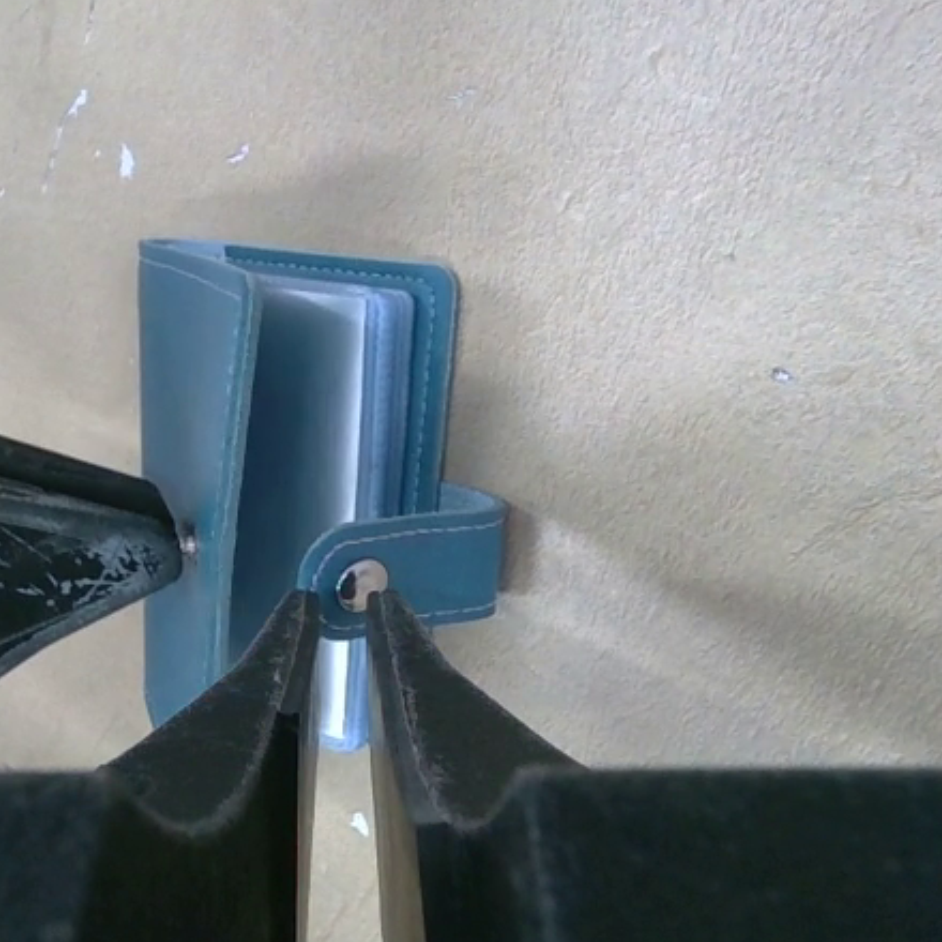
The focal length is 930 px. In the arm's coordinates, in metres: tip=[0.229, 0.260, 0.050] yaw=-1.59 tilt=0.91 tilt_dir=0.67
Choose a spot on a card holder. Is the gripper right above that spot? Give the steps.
Card holder: at (431, 540)
Going straight down, the gripper lands at: (477, 551)
Offset right in the picture: about 0.004 m
Offset up in the picture: about 0.007 m
Picture right, in the arm's axes = (cos(yaw), sin(yaw)) = (cos(-1.59), sin(-1.59)) = (-0.019, -1.000)
Picture up, in the arm's axes = (-sin(yaw), cos(yaw)) = (1.000, -0.019)
Move = offset right * picture right + offset up * picture up = 0.004 * (-0.019, -1.000) + 0.007 * (1.000, -0.019) = (0.007, -0.004) m
New position = tip + move = (0.229, 0.260) + (0.007, -0.004) = (0.236, 0.256) m
Distance to move = sqrt(0.007^2 + (-0.004)^2) = 0.008 m
Lined up (within 0.02 m)? 0.008 < 0.02, so yes
